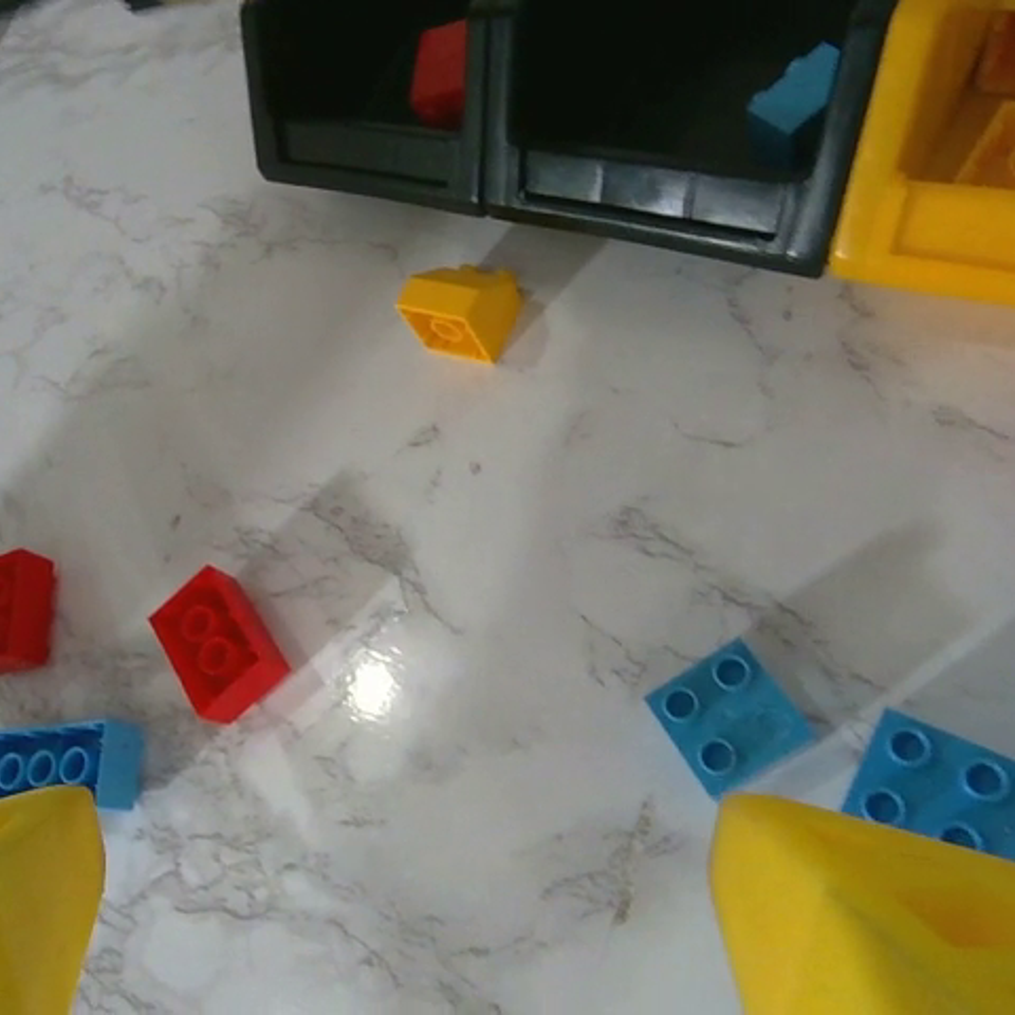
- the red lego at (225,656) real width: 35 millimeters
- viewer distance to the small blue lego at (98,755): 300 millimeters
- distance the yellow lego at (459,311) to the small blue lego at (98,755): 205 millimeters
- estimated depth of the yellow lego at (459,311): 292 millimeters
- the red lego at (225,656) real-world length: 50 millimeters
- depth reading for the red lego at (225,656): 296 millimeters
